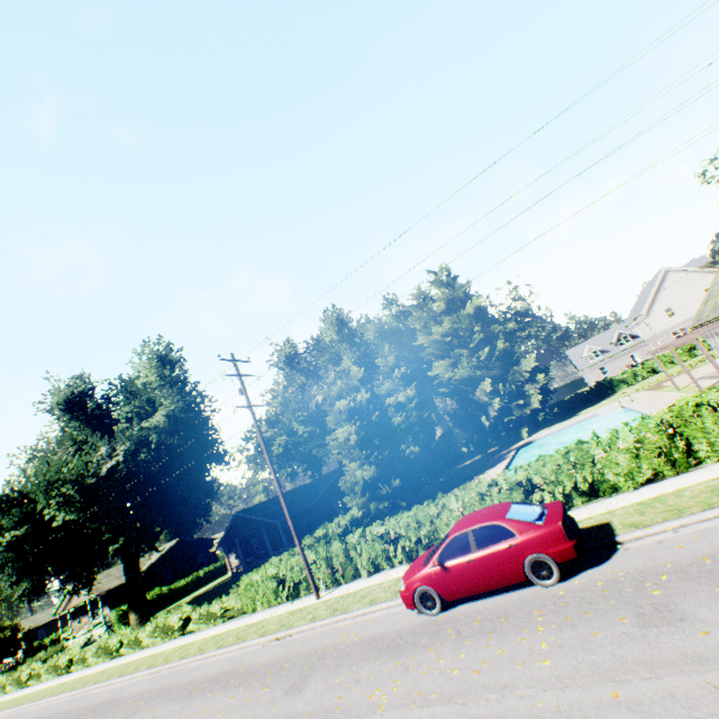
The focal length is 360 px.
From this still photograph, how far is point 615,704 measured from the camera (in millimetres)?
4516

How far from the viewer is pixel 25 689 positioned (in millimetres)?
28484

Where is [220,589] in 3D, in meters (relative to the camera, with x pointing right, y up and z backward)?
(-13.28, -21.99, -34.41)

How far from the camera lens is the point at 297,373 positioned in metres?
54.0

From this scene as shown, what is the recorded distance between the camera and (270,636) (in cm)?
1320

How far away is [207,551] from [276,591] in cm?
4196

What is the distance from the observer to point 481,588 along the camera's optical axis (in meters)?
8.64

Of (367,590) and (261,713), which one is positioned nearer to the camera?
(261,713)

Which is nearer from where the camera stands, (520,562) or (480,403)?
(520,562)

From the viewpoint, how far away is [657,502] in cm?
927

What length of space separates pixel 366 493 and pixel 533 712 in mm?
24395

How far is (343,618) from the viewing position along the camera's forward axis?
11.8 meters

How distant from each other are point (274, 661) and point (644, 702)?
10269 mm

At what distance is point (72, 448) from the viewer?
100ft

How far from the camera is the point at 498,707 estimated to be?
5.32 meters

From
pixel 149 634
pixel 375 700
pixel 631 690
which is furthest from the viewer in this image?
pixel 149 634

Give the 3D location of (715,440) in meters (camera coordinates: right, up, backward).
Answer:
(9.91, -2.27, -10.02)

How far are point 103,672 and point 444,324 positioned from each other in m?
42.0

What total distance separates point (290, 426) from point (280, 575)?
109 ft

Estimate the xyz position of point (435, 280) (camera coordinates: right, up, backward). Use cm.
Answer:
(1035, 1081, -4906)

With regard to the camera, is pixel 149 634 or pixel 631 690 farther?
pixel 149 634

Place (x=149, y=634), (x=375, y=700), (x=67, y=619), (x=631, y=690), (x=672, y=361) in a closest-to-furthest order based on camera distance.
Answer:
(x=631, y=690) → (x=375, y=700) → (x=149, y=634) → (x=672, y=361) → (x=67, y=619)

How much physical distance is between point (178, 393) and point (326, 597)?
2576 centimetres
